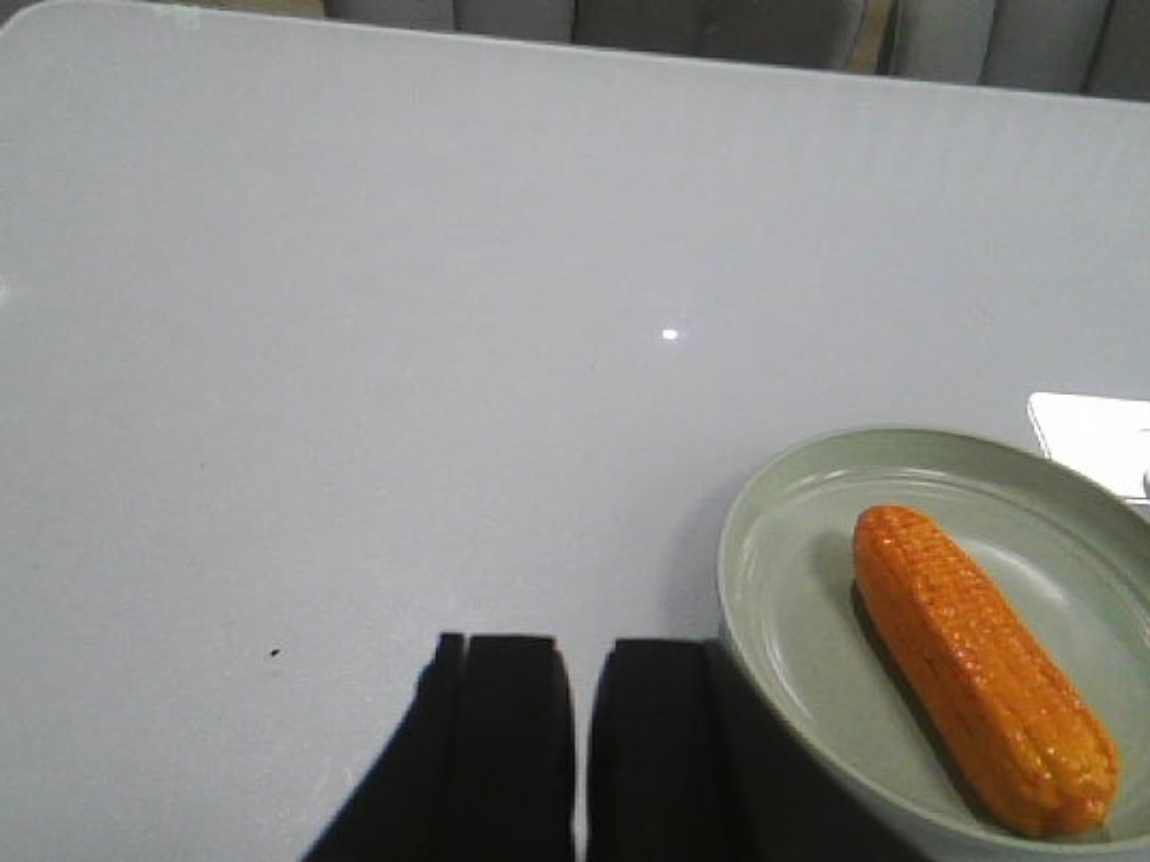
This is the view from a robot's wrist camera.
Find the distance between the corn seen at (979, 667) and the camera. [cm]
36.1 centimeters

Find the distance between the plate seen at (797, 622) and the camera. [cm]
40.8 centimeters

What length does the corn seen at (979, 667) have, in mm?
131 millimeters

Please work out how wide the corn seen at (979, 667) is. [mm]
48 millimeters

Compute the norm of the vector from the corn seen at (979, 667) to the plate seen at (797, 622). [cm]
7.1 centimeters

